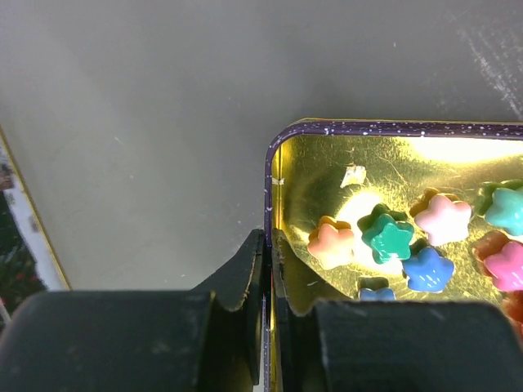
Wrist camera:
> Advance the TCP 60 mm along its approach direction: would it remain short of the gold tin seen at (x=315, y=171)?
nope
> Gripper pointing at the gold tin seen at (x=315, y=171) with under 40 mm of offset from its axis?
yep
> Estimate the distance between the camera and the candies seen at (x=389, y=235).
approximately 151 mm
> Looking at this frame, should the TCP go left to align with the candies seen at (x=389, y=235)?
nope
